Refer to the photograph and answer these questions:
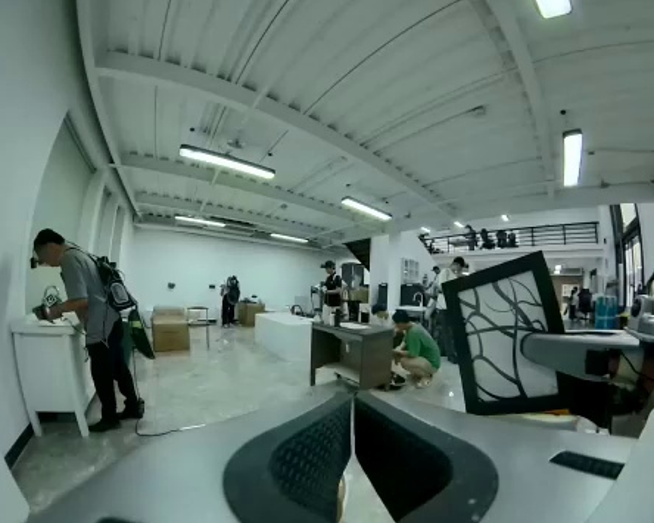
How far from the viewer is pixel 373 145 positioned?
263.7cm

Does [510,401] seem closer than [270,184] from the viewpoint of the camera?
Yes

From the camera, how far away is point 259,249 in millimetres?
6076

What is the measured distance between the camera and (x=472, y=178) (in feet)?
9.886

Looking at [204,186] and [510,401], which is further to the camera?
[204,186]

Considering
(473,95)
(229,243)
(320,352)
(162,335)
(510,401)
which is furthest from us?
(229,243)

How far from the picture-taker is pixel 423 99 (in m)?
1.788

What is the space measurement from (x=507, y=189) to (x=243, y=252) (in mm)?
6044

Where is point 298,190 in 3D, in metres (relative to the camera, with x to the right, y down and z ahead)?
(-0.548, -1.338, 4.166)

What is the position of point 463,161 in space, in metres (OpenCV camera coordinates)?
(1.827, -1.426, 2.636)

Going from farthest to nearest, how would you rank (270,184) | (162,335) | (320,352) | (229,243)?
(229,243)
(270,184)
(162,335)
(320,352)

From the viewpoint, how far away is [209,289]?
17.734ft

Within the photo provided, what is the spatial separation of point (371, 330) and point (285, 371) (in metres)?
1.489

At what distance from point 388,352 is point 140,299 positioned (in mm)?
5678

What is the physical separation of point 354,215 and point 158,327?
4.477 meters

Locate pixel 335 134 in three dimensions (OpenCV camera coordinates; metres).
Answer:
(0.072, -1.449, 2.399)

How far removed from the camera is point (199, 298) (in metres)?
5.261

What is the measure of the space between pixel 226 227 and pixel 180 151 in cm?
340.9

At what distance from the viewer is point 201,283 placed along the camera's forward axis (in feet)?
17.465

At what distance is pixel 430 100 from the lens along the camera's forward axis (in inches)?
70.28

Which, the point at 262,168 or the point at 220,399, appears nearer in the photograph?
the point at 220,399

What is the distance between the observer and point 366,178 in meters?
3.523

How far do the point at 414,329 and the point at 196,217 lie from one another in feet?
16.929
